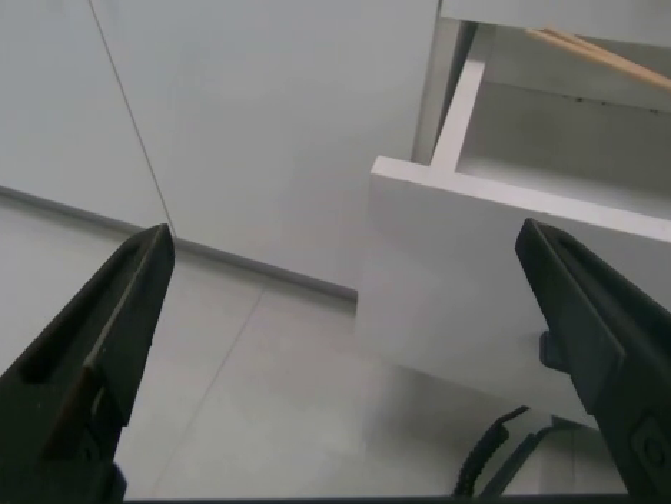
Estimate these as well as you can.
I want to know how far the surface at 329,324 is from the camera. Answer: 78.3 centimeters
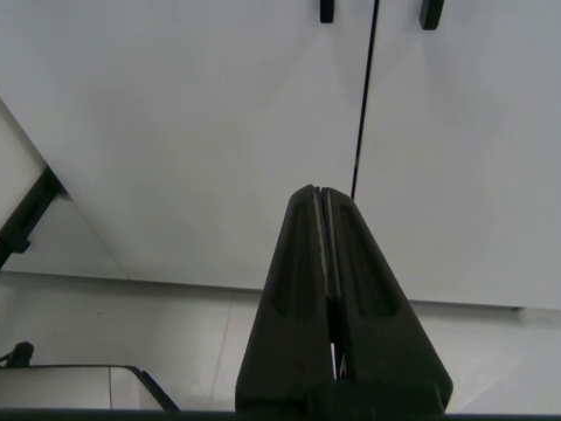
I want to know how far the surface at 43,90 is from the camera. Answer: 41.8 centimeters
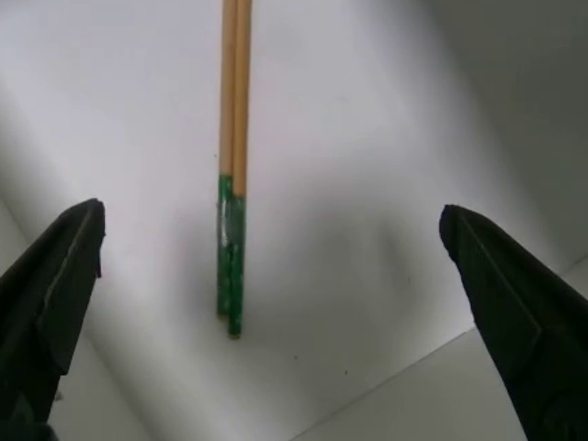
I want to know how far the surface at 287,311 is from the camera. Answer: 22.9 centimeters
